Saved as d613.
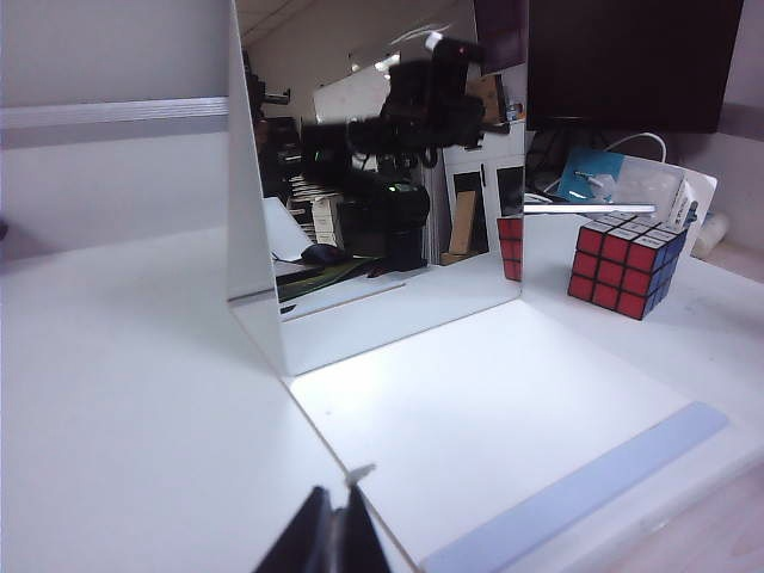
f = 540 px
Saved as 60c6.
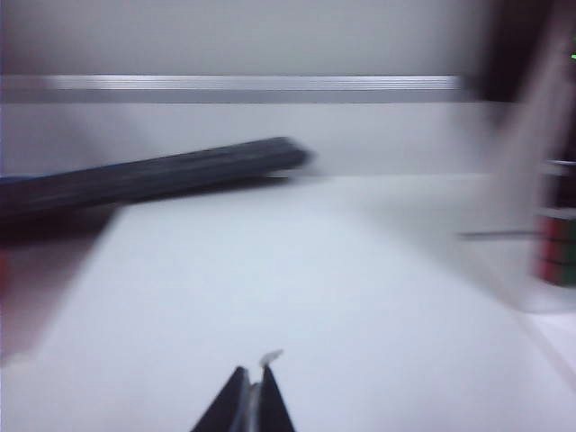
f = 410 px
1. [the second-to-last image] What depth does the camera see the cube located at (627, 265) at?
383 millimeters
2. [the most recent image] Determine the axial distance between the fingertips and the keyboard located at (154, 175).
347 millimeters
